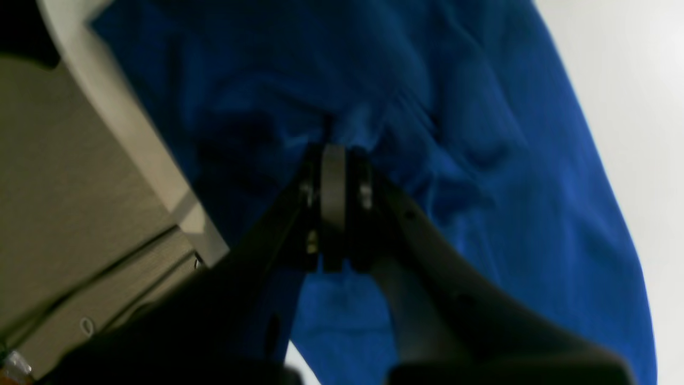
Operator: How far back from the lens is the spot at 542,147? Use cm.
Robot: 16.2
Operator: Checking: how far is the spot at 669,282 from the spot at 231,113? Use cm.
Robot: 28.4
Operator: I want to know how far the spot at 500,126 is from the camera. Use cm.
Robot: 15.9
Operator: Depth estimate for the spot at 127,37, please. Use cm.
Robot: 15.9
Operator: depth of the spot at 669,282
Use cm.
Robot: 17.7
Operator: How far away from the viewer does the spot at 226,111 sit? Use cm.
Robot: 16.4
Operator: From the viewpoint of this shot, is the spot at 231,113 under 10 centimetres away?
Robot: no
